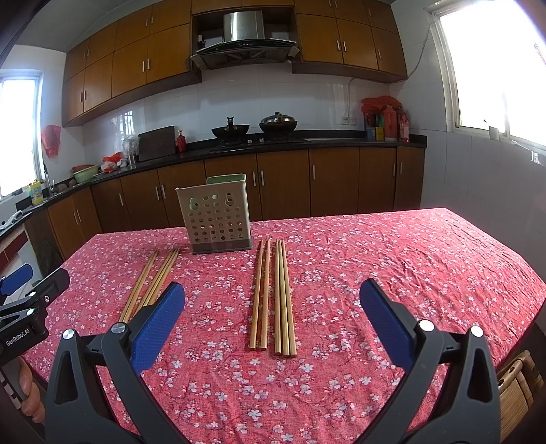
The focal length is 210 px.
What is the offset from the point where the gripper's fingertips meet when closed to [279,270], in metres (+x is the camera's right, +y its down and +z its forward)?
(0.011, 0.044, 0.216)

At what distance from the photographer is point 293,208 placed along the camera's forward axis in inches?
63.32

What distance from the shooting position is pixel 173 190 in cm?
144.9

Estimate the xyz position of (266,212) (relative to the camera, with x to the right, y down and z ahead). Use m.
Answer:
(-0.050, -0.069, 1.600)

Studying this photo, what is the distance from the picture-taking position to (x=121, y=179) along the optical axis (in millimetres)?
1353

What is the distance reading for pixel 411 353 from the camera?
0.05m

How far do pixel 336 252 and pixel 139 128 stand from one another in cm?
224.8

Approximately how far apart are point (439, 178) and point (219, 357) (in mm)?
2003

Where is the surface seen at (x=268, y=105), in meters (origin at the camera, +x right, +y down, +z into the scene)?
(-0.040, -1.103, 1.781)

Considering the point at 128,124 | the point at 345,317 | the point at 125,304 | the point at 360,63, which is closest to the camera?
the point at 345,317

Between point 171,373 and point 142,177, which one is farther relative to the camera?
point 142,177

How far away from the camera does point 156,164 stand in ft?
4.50

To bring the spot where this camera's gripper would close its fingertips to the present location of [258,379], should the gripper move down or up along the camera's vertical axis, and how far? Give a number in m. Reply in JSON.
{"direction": "down", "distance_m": 0.127}

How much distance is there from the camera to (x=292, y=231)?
0.49 m

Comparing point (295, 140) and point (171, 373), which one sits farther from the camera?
point (295, 140)

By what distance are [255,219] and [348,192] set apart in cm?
76.6

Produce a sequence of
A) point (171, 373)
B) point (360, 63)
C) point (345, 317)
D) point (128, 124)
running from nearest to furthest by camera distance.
point (171, 373) → point (345, 317) → point (360, 63) → point (128, 124)

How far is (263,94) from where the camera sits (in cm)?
173.5

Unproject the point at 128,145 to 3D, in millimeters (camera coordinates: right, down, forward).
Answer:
(-1448, -765, 1648)

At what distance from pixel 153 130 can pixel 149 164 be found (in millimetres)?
563

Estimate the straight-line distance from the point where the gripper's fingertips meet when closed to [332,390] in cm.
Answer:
14.5

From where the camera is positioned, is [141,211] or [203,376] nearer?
[203,376]

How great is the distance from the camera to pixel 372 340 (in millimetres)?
200

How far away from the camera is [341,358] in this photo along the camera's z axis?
188mm

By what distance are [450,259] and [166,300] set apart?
0.47m

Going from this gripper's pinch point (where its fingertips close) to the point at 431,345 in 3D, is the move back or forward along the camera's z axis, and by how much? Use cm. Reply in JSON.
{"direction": "back", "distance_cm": 8.0}

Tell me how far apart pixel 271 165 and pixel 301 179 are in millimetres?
248
